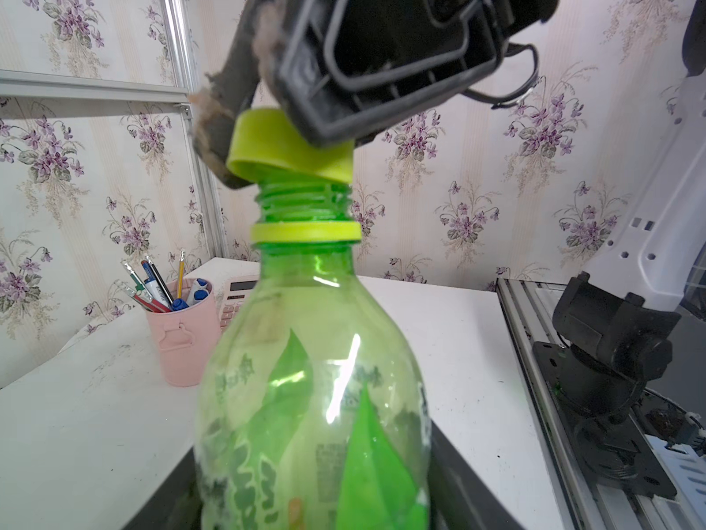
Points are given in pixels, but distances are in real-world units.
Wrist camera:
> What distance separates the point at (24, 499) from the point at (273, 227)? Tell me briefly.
Somewhere around 43.0 centimeters.
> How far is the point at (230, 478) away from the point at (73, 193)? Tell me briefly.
Roughly 66.4 centimeters in a straight line.
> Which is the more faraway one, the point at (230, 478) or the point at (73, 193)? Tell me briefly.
Farther: the point at (73, 193)
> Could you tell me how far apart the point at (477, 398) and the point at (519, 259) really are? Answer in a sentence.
It's about 37.8 centimeters.
